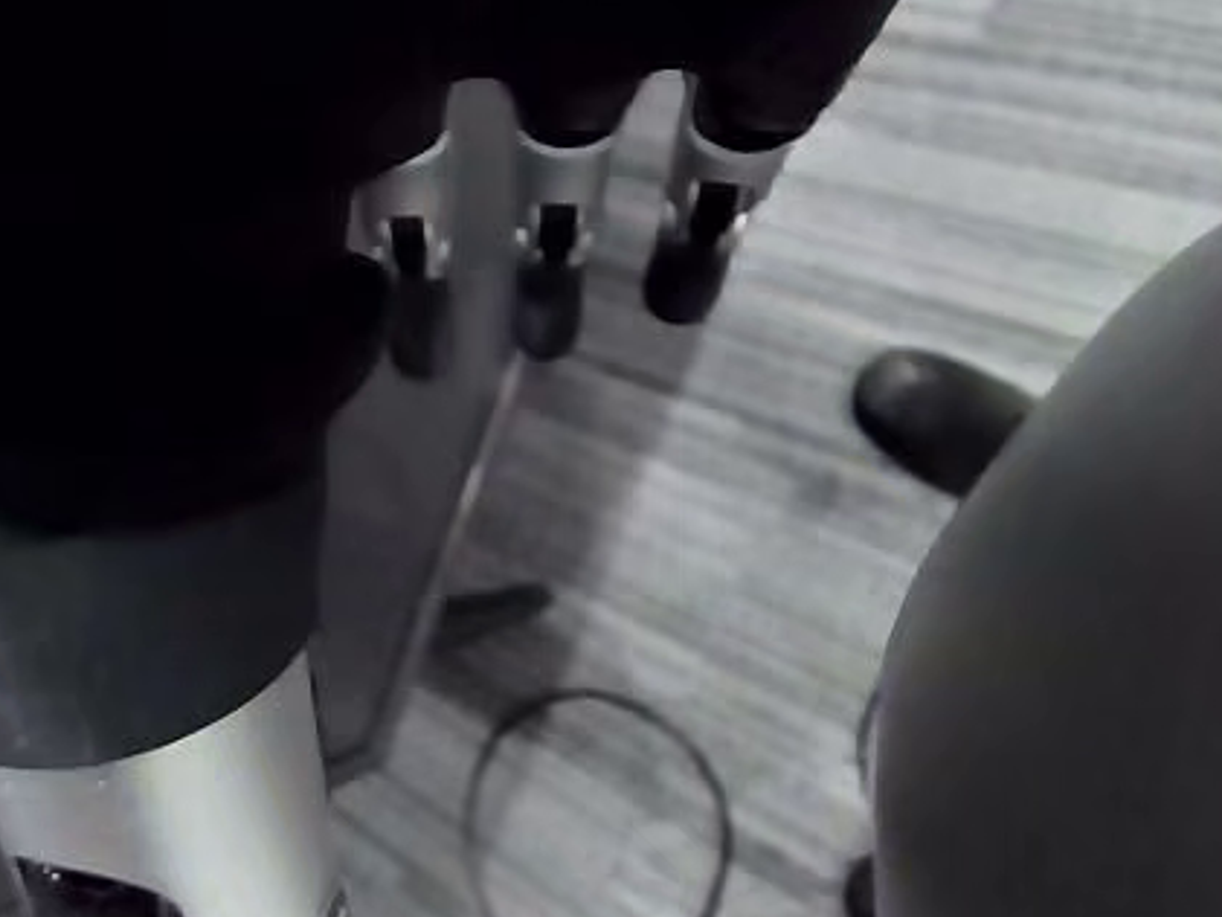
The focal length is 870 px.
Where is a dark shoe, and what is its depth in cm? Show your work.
Position in the image: (936, 413)
Endpoints: (897, 464), (965, 362)
Apparent span = √((965 - 897)² + (464 - 362)²) = 123 px
Physical span ≈ 7.3 cm
Depth = focal length · physical span / apparent span = 870 · 7.3 / 123 = 51.6 cm
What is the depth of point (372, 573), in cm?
38.5
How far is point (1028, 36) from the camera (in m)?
0.513
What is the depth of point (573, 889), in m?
0.639
